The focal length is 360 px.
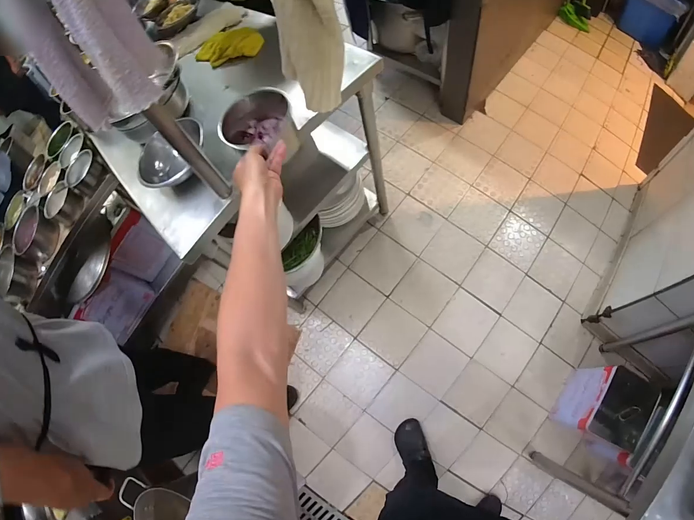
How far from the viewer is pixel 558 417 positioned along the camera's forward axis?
44.50 inches

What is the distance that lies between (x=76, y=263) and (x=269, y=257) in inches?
37.75

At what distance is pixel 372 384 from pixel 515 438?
0.587 meters

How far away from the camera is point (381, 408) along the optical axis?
124.0 cm

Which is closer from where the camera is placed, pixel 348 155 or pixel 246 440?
pixel 246 440

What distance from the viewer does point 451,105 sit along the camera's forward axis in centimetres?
146.7

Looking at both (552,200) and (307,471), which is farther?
(552,200)

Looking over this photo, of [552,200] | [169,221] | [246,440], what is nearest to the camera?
[246,440]

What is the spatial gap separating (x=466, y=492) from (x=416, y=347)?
599 millimetres

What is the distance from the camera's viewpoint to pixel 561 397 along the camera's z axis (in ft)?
3.770

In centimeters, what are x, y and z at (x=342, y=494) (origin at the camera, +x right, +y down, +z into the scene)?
(-3.2, 88.1, 115.2)

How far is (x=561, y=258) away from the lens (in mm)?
1288

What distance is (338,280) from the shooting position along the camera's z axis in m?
1.428

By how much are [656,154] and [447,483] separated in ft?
6.008

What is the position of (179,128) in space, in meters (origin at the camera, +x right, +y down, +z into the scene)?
(-0.264, -0.200, 0.493)

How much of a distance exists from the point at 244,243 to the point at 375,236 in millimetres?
1027

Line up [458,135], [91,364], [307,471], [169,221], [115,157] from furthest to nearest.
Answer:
[458,135] > [307,471] > [115,157] > [169,221] > [91,364]

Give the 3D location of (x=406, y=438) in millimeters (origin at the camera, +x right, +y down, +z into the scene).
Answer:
(205, 641, 1172)

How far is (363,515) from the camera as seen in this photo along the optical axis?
3.687 ft

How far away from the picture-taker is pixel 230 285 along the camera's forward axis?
0.408 meters

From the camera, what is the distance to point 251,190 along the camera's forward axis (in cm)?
48.6

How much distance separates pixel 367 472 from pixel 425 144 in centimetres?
140.1

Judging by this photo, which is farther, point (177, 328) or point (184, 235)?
point (177, 328)
